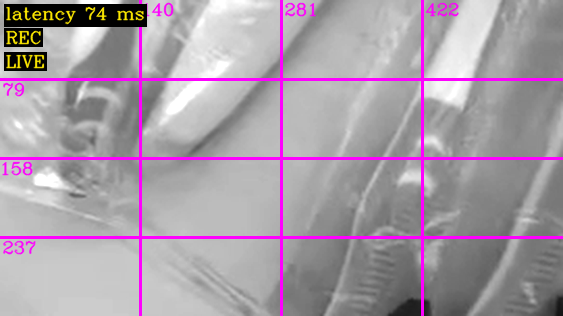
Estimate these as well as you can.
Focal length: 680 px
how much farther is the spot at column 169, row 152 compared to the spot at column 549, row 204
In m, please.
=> The spot at column 169, row 152 is farther by 0.023 metres.
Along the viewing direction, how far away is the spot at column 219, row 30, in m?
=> 0.096 metres from the camera.
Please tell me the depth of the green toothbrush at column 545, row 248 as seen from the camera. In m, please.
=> Somewhere near 0.085 metres.
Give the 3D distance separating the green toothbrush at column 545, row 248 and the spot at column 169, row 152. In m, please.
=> Best guess: 0.057 metres.
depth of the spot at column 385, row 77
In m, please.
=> About 0.092 metres from the camera.
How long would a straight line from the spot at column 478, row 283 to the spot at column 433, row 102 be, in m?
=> My estimate is 0.028 metres.
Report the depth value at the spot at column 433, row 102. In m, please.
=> That's 0.088 metres.
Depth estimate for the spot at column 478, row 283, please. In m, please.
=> 0.094 metres.
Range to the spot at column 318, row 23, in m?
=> The camera is 0.095 metres from the spot at column 318, row 23.
